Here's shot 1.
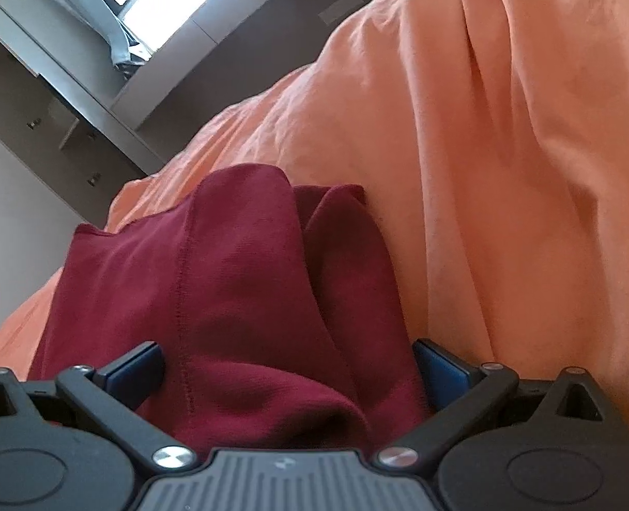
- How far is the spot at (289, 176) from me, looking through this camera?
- 9.5 inches
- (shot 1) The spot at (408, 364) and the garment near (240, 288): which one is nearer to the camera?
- the spot at (408, 364)
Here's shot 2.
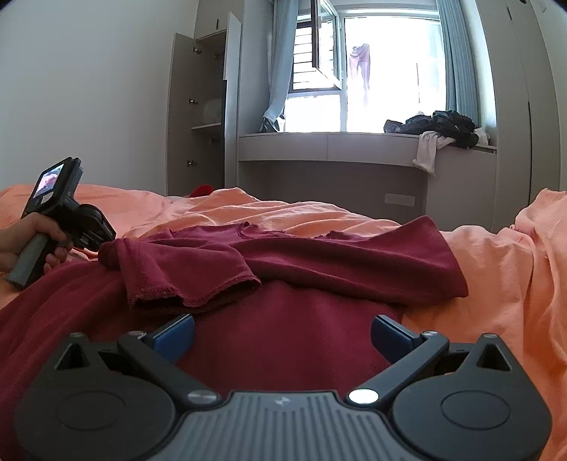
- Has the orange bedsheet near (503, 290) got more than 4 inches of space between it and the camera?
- yes
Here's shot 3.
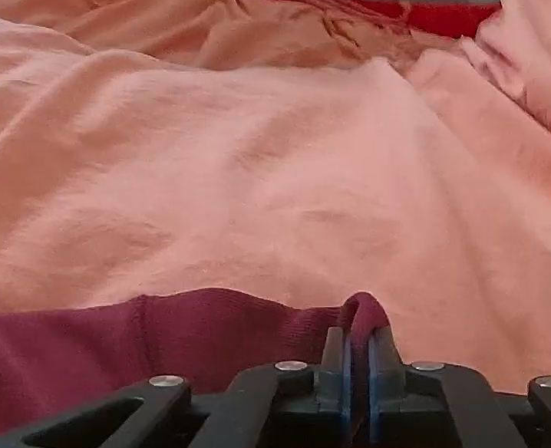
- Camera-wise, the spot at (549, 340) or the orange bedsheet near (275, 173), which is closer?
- the spot at (549, 340)
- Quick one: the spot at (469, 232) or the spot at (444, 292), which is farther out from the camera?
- the spot at (469, 232)
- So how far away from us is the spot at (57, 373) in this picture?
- 7.1 inches
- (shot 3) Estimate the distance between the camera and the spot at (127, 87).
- 15.0 inches
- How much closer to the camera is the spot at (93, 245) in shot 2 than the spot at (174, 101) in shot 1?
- 70.1 inches
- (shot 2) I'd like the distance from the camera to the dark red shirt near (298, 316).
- 6.7 inches
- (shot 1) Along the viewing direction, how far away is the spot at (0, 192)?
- 60.4 inches
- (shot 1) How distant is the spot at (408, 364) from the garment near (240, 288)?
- 2.8 inches
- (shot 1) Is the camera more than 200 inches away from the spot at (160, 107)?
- no
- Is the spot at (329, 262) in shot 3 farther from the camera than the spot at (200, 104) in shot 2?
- no
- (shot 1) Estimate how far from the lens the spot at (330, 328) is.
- 5.8 inches
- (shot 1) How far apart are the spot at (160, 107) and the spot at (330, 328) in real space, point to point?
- 88.9 inches
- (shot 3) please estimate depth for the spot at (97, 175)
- 11.6 inches
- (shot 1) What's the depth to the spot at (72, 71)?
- 61.9 inches
